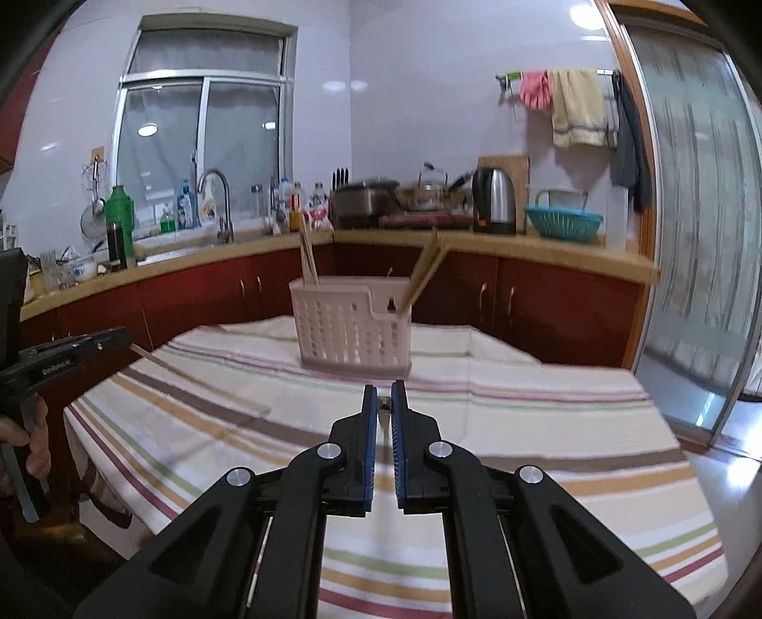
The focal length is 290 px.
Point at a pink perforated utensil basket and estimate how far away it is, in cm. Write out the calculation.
Location: (350, 329)
Edges: (349, 372), (350, 277)
Apparent size = √((350 − 349)² + (372 − 277)²) = 95 px
Physical size ≈ 15.6 cm
Distance = focal length × physical size / apparent size = 290 × 15.6 / 95 = 47.6 cm
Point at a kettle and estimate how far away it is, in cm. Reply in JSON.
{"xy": [490, 185], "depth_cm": 80.2}
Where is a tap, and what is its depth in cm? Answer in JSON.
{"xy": [226, 224], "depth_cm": 123.8}
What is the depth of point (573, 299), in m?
0.587
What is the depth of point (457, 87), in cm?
110.4
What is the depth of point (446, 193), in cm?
100.9
